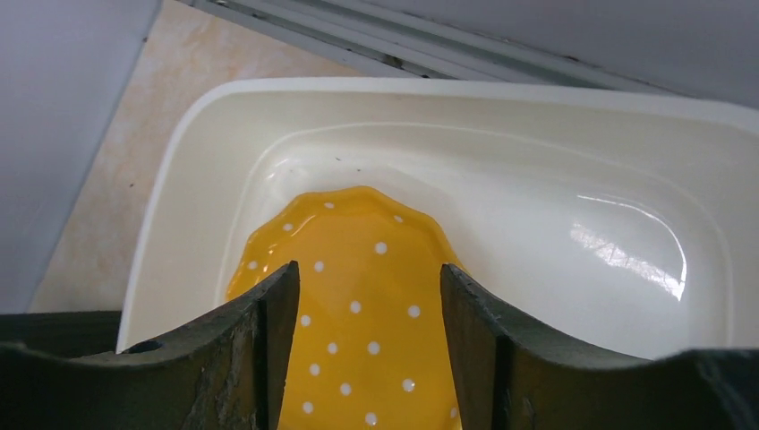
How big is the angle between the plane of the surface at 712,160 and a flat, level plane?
89°
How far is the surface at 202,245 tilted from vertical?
17°
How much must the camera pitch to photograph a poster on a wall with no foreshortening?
67°
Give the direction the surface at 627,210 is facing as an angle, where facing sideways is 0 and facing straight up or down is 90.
76°
